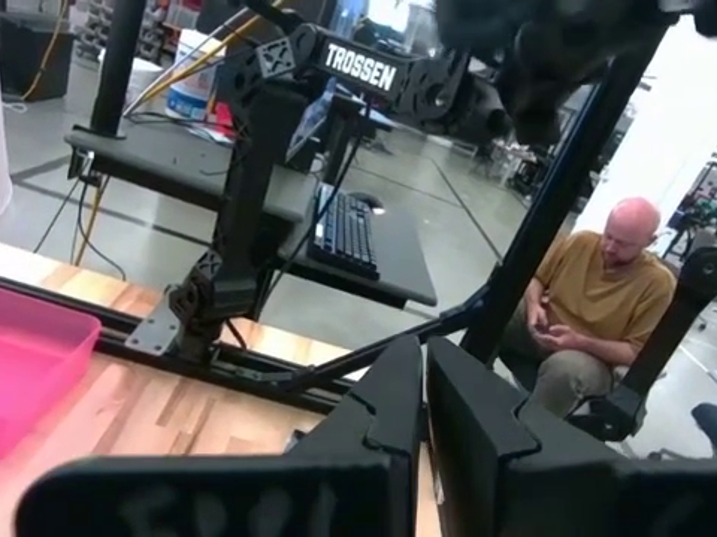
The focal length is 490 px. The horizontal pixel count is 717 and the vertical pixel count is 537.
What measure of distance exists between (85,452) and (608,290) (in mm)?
1780

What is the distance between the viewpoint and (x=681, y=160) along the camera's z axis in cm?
364.9

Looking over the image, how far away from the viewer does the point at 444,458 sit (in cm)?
8.6

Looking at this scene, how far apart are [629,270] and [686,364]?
2553 millimetres

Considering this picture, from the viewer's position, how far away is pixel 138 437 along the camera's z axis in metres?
0.551

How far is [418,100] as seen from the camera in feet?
1.254

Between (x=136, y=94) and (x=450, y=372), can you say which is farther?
(x=136, y=94)

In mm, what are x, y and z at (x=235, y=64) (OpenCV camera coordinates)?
(-135, -225, 540)

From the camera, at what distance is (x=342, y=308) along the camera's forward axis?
267.9 centimetres

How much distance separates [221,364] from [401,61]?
0.469 meters

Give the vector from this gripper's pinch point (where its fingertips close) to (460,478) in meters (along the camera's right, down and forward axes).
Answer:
(0.001, 0.014, -0.033)

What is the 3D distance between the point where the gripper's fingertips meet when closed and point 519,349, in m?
1.979

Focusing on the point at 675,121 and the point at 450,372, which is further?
the point at 675,121

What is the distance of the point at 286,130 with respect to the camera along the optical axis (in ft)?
1.813

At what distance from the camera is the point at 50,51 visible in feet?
12.069

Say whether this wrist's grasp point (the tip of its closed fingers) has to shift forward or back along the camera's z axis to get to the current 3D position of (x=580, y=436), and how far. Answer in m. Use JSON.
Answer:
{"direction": "back", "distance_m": 0.048}

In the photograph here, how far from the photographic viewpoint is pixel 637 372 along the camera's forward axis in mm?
690

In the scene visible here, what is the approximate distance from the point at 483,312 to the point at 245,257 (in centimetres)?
31.1

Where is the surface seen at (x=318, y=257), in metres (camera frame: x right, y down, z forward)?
(-0.078, -0.022, 0.978)

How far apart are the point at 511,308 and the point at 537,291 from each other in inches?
58.40

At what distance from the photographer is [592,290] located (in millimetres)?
1824

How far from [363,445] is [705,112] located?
4500 millimetres

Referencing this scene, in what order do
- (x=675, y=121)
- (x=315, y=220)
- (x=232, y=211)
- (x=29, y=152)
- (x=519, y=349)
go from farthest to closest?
(x=675, y=121) > (x=29, y=152) > (x=519, y=349) > (x=315, y=220) > (x=232, y=211)

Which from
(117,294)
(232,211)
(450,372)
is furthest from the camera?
(117,294)

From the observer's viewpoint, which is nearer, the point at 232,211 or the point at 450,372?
the point at 450,372

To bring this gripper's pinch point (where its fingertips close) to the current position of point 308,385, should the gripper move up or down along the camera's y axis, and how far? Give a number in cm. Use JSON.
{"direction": "down", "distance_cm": 14.3}

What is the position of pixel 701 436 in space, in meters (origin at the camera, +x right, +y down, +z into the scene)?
(2.038, 1.000, 2.741)
